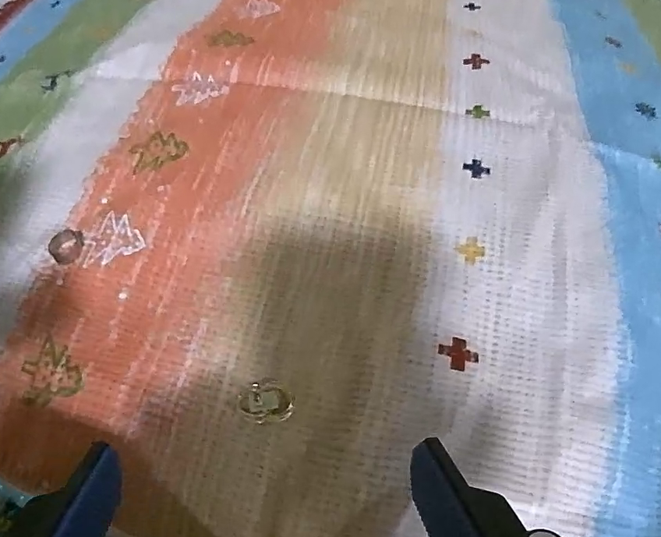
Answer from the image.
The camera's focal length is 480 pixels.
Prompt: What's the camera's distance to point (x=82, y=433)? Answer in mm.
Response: 191 millimeters

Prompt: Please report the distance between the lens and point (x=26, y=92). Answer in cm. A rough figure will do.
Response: 34 centimeters

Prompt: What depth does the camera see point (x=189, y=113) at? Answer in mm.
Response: 303 millimeters

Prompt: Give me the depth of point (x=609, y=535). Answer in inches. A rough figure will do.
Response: 6 inches

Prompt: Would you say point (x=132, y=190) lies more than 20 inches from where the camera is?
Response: nope

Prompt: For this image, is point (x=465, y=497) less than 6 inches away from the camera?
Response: yep

